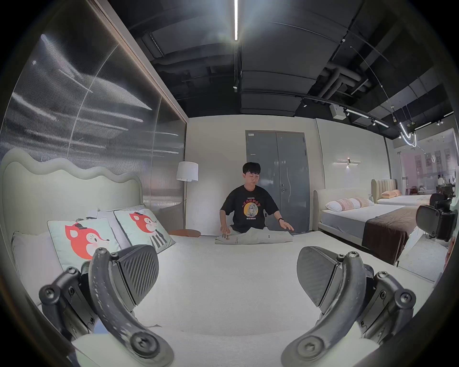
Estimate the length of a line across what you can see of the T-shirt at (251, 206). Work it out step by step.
Actual size ≈ 50.1 cm
Opposite edges: (232, 218), (270, 195)
Apparent size = √((270 - 232)² + (218 - 195)²) = 44 px
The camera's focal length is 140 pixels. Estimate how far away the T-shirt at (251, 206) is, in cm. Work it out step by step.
Distance = focal length × actual size / apparent size = 140 × 50.1 / 44 = 159.4 cm
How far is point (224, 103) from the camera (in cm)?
298.4
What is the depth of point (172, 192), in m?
2.31
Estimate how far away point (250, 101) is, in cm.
248.4
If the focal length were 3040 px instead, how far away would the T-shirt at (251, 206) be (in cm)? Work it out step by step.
Distance = focal length × actual size / apparent size = 3040 × 50.1 / 44 = 3461.5 cm
